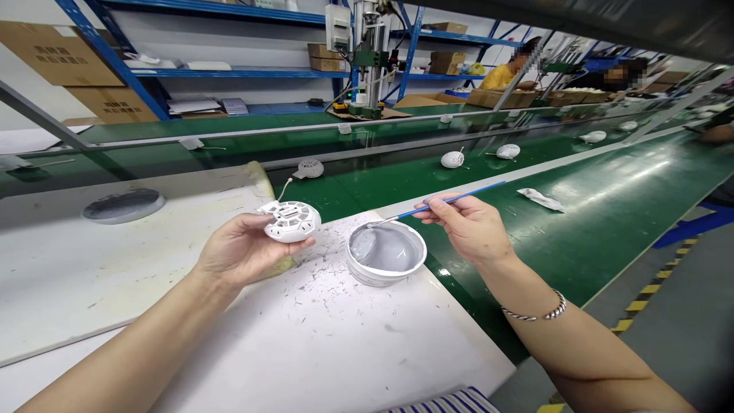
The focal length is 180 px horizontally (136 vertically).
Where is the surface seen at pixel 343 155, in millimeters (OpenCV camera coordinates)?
(-62, -229, 605)

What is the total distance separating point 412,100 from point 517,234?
1.863 metres

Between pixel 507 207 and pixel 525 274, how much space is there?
1.058ft

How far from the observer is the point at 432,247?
1.078ft

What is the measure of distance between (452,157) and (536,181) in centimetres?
26.3

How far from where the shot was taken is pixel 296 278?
269 millimetres

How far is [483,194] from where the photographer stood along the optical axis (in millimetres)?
463

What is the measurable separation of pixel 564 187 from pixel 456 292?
1.880ft

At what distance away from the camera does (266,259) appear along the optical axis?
19.7cm

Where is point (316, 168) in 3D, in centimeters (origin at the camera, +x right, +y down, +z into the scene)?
(-11.7, -12.9, 46.5)

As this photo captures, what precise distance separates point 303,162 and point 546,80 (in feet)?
6.716

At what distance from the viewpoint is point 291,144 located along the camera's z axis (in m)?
1.880

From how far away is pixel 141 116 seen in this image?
1438mm

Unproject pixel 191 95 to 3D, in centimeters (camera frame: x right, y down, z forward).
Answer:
(-172.9, -149.7, 182.2)

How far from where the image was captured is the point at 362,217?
36.1 centimetres

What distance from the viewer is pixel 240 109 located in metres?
1.809

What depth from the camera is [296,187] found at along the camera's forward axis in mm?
478
